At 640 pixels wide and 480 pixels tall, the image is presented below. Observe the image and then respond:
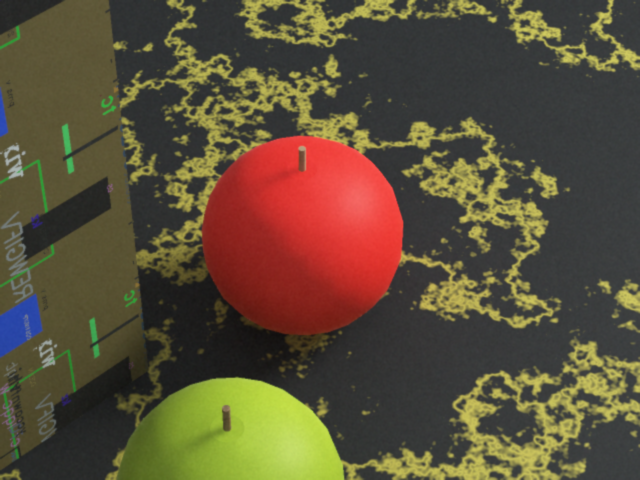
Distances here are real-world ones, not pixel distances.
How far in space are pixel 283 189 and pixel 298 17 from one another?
18.4 cm

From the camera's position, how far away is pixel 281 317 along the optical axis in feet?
2.04

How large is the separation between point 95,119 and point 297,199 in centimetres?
9.5

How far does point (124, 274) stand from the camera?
598mm

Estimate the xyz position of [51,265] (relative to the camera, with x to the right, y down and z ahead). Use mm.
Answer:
(-86, 8, 567)

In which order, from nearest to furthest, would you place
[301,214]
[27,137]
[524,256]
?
[27,137], [301,214], [524,256]

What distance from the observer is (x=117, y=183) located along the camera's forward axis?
56.7 centimetres

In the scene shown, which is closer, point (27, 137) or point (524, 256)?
point (27, 137)

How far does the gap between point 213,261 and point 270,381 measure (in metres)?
0.05

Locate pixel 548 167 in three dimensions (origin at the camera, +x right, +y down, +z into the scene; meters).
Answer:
(0.093, -0.029, 0.716)

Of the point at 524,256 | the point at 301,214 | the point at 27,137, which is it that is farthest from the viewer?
the point at 524,256

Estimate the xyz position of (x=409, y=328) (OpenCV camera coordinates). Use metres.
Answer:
(0.033, 0.033, 0.657)

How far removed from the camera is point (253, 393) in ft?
1.82

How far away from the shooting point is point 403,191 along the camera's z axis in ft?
2.32

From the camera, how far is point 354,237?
61.2 cm

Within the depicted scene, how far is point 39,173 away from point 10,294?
0.05 meters

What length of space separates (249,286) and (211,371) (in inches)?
1.70

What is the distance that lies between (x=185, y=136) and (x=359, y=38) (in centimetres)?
9.5

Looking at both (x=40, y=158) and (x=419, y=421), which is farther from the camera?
(x=419, y=421)

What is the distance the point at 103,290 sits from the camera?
1.952 feet

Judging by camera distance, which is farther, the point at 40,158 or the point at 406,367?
the point at 406,367

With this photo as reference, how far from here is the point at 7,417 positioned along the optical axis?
23.51 inches

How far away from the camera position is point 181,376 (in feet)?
2.10
